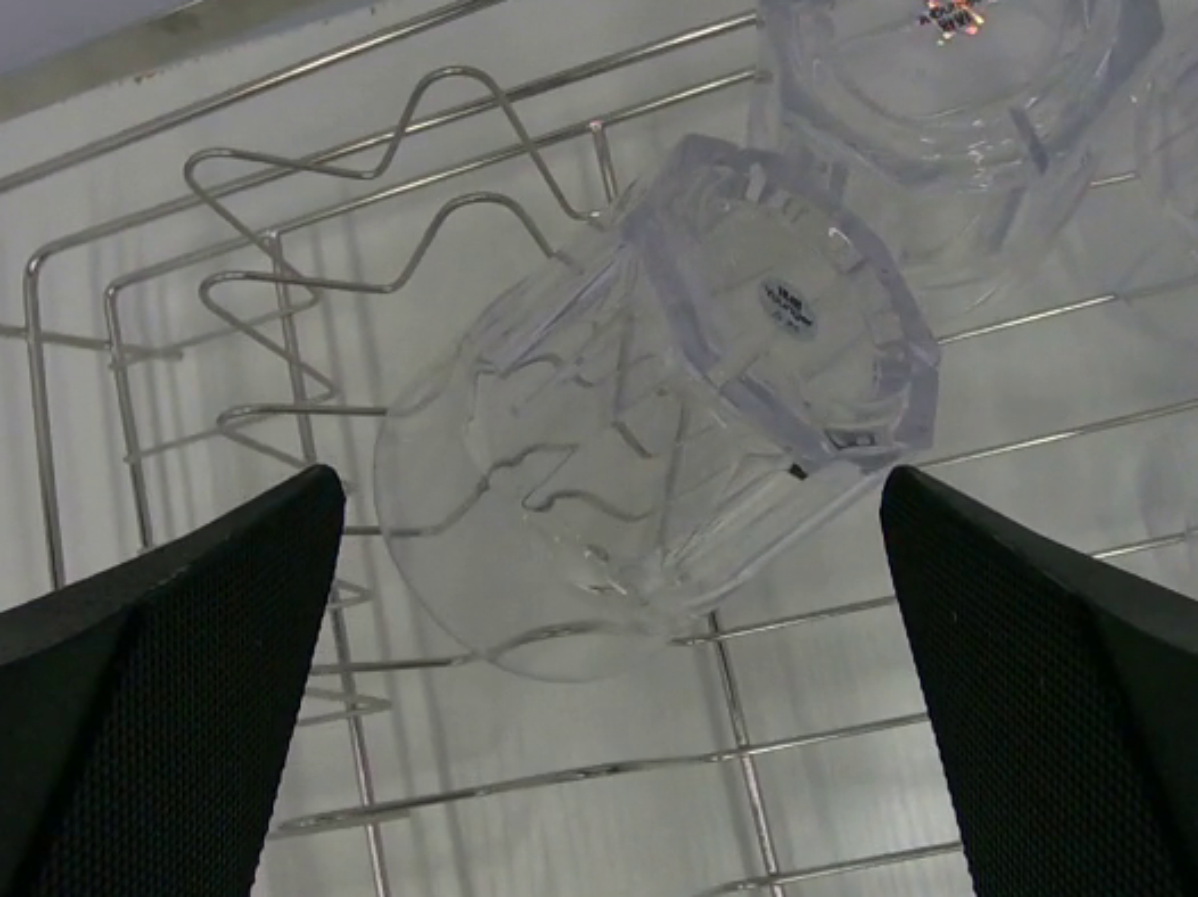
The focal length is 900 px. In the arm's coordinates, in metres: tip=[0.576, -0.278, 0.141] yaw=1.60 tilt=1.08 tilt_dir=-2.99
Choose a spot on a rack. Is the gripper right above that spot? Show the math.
Rack: at (235, 301)
Spot straight below the gripper: (703, 519)
Gap right in the picture ≈ -0.160 m
Gap up in the picture ≈ 0.076 m
Picture right, in the arm's axes = (cos(yaw), sin(yaw)) = (cos(1.60), sin(1.60)) = (-0.029, 1.000)
Picture up, in the arm's axes = (-sin(yaw), cos(yaw)) = (-1.000, -0.029)
Move = gap right × picture right + gap up × picture up = -0.160 × (-0.029, 1.000) + 0.076 × (-1.000, -0.029) = (-0.071, -0.162) m
Goal = tip + move = (0.576, -0.278) + (-0.071, -0.162) = (0.505, -0.440) m
Length of the move = √((-0.071)² + (-0.162)²) = 0.177 m
Lined up (within 0.02 m)? 0.177 ≥ 0.02, so no
